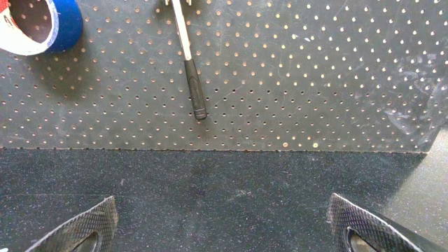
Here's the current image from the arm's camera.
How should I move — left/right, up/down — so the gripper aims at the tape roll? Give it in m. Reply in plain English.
0.235 m to the left and 0.053 m up in the tool frame.
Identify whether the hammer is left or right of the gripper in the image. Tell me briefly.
Looks like left.
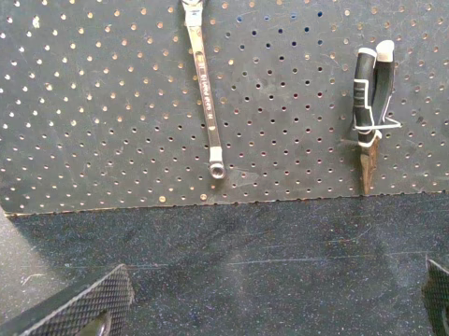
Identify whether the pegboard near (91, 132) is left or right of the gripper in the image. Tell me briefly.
Looks like left.
